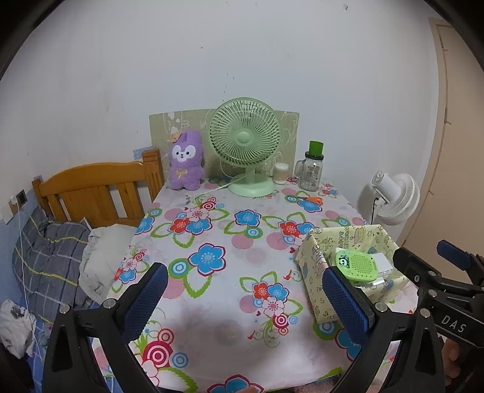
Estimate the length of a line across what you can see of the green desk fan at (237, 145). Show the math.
True size: about 20.2 cm
Edges: (209, 142), (276, 150)
Size in pixels = sqrt((276 - 209)^2 + (150 - 142)^2) = 67 px
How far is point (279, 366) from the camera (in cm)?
20.8
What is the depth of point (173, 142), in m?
0.636
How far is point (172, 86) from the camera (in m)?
0.550
